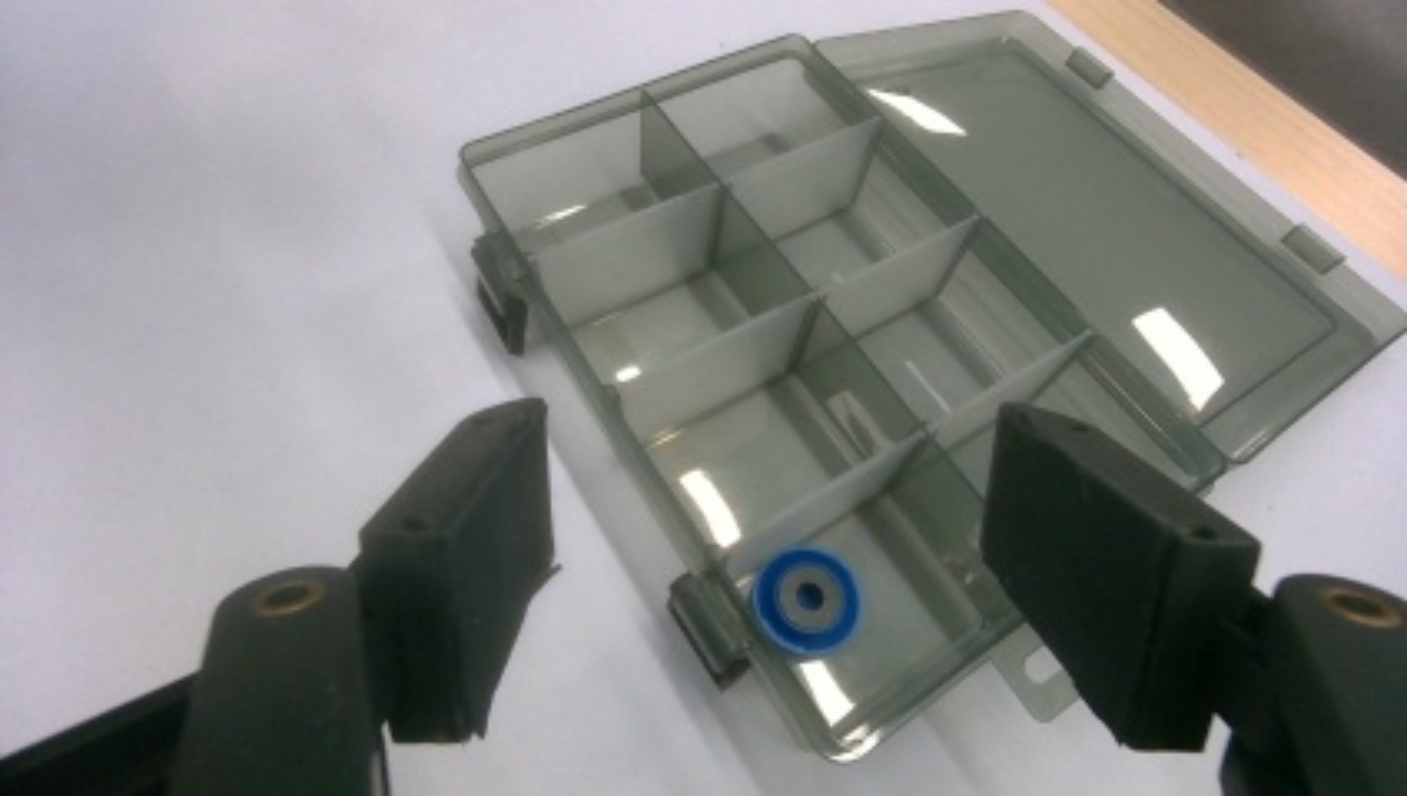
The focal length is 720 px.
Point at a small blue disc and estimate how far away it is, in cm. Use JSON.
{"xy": [804, 592], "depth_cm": 19.8}
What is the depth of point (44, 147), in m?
0.256
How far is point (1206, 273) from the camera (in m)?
0.272
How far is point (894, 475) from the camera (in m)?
0.202
